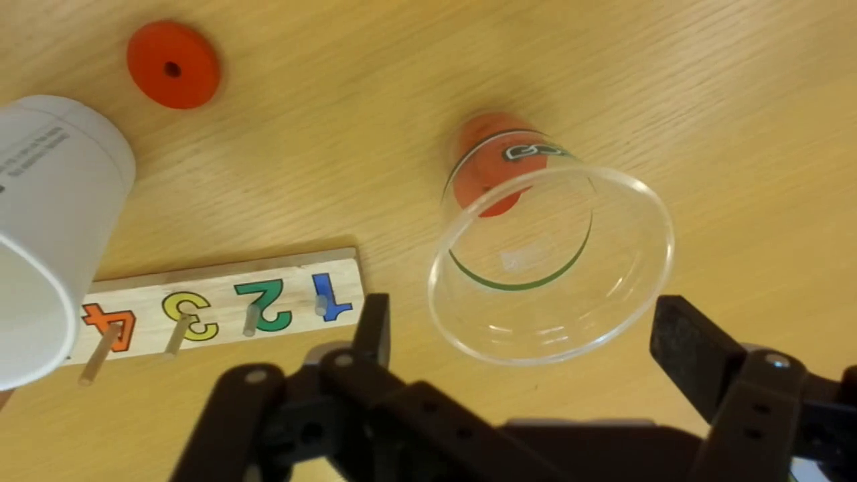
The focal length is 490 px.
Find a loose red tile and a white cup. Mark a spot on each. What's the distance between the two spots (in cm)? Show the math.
Loose red tile: pixel (175, 60), depth ~ 21.5 cm
White cup: pixel (73, 200), depth ~ 18.6 cm
Difference across the image ~ 6.8 cm
Depth difference = 21.5 - 18.6 = 2.9 cm
Distance = sqrt(difference across the image**2 + depth difference**2) = sqrt(6.8**2 + 2.9**2) = 7.4 cm
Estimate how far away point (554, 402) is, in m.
0.421
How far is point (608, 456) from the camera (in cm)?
8.7
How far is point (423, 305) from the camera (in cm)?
33.6
